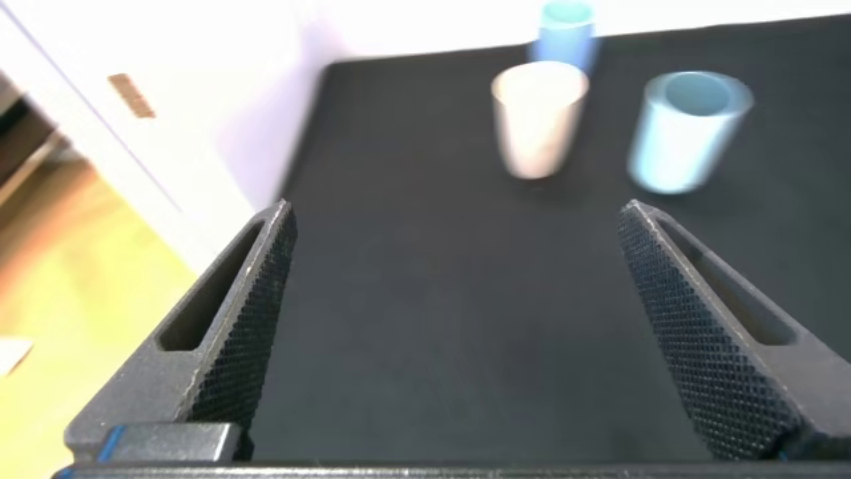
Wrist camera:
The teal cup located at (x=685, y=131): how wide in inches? 3.1
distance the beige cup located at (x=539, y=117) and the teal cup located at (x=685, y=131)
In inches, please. 4.9
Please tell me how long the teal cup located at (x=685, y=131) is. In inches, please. 4.6
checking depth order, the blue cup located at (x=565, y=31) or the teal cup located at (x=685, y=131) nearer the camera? teal cup
